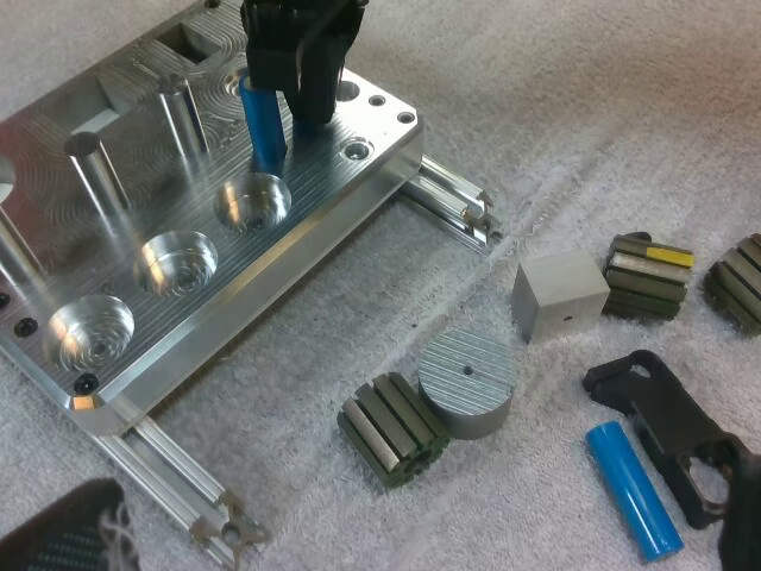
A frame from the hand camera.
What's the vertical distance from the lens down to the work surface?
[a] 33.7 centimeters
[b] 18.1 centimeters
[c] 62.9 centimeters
a
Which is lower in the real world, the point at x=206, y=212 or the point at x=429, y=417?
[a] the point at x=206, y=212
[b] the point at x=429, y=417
b
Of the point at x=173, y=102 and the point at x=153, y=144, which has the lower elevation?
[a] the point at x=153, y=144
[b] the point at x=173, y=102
a
